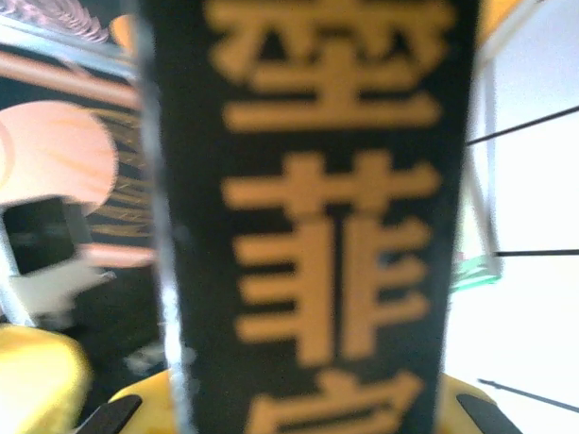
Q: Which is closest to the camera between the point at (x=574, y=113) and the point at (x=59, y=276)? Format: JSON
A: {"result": "point at (x=59, y=276)"}
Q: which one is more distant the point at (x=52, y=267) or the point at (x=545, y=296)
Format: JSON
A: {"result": "point at (x=545, y=296)"}
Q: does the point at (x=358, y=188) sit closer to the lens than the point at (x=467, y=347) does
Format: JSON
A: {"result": true}
